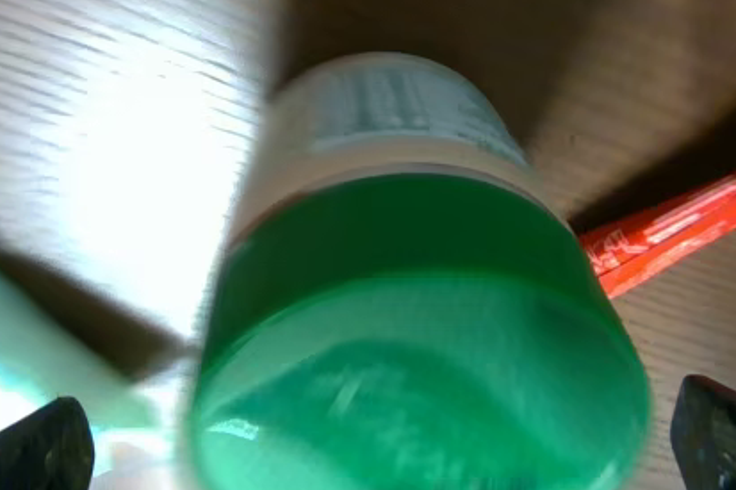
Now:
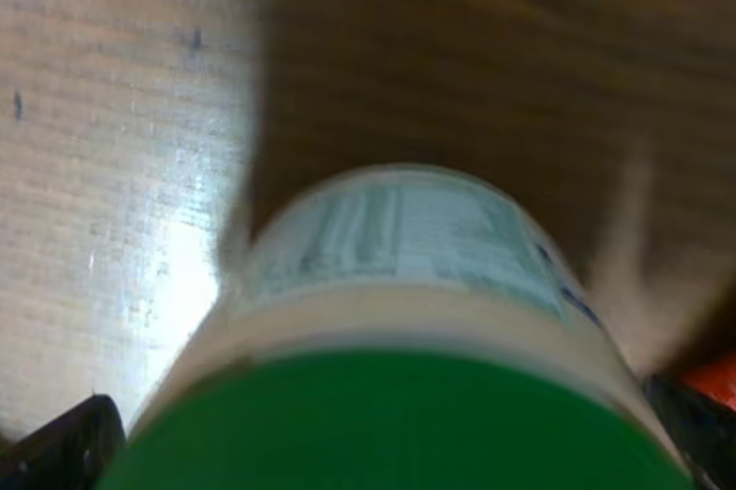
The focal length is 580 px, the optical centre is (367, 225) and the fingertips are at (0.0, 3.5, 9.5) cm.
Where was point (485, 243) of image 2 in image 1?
[478, 120]
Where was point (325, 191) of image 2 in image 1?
[344, 66]
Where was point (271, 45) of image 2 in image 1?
out of view
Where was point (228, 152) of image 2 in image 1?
[254, 21]
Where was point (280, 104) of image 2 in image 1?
out of view
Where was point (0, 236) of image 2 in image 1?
[19, 65]
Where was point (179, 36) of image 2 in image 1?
out of view
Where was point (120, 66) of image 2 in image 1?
out of view
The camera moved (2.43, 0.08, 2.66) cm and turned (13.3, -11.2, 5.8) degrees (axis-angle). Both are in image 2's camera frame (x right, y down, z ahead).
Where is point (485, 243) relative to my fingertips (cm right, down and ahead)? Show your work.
Same point in image 1: (478, 120)
Lens distortion: small
Without the rotation = (478, 120) rotated by (-13.3, 11.2, -5.8) degrees = (594, 237)
Shift in x = 594 - 485 = 109 px
Pixels from centre = 594 - 367 = 227 px
Depth = (focal length · move right - pixels from centre · move ahead) / shift = (580 · 2.43 - 227 · 2.66) / 109 = (1409.4 - 603.82) / 109 = 805.58 / 109 = 7.4 cm
Right of the camera = (x - centre x) · depth / focal length = (485 - 367) · 7.4 / 580 = 1.5 cm
Down from the camera = (y - centre y) · depth / focal length = (243 - 225) · 7.4 / 580 = 0.2 cm
From the fingertips = (right, down, depth) - fingertips = (1.5, 0.2, 7.4) - (0.0, 3.5, 9.5) = (1.5, -3.3, -2.1) cm
Between the fingers? no
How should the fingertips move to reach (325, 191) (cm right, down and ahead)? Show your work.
Same point in image 1: (344, 66)
Lens distortion: small
Without the rotation = (344, 66) rotated by (-13.3, 11.2, -5.8) degrees = (448, 201)
Shift in x = 448 - 325 = 123 px
Pixels from centre = 448 - 367 = 81 px
Depth = (focal length · move right - pixels from centre · move ahead) / shift = (580 · 2.43 - 81 · 2.66) / 123 = (1409.4 - 215.46) / 123 = 1193.94 / 123 = 9.7 cm
Right of the camera = (x - centre x) · depth / focal length = (325 - 367) · 9.7 / 580 = -0.7 cm
Down from the camera = (y - centre y) · depth / focal length = (191 - 225) · 9.7 / 580 = -0.6 cm
From the fingertips = (right, down, depth) - fingertips = (-0.7, -0.6, 9.7) - (0.0, 3.5, 9.5) = (-0.7, -4.1, 0.2) cm
Between the fingers? no
